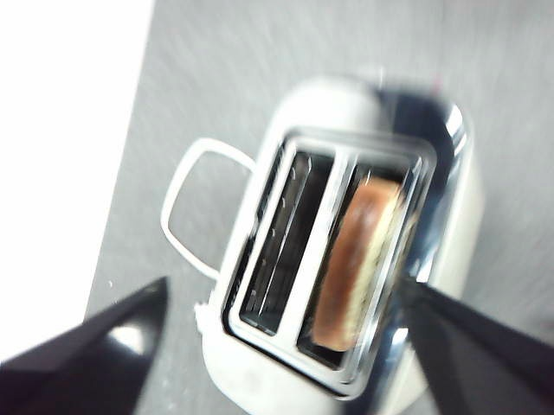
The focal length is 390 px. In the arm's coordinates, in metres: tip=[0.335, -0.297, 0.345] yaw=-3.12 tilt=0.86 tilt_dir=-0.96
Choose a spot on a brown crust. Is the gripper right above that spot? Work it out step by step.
Brown crust: pixel (372, 196)
Spot straight below the gripper: (465, 327)
Error right in the image ≈ -0.006 m
Error up in the image ≈ 0.068 m
Image right, in the arm's axes = (cos(yaw), sin(yaw)) = (cos(-3.12), sin(-3.12)) = (-1.000, -0.022)
Image up, in the arm's axes = (-sin(yaw), cos(yaw)) = (0.022, -1.000)
Move = error right · image right + error up · image up = -0.006 · (-1.000, -0.022) + 0.068 · (0.022, -1.000) = (0.007, -0.068) m
Target = tip + move = (0.335, -0.297) + (0.007, -0.068) = (0.342, -0.365) m
Length of the move = √(0.007² + (-0.068)²) = 0.068 m
Lined up (within 0.02 m)? 0.068 ≥ 0.02, so no
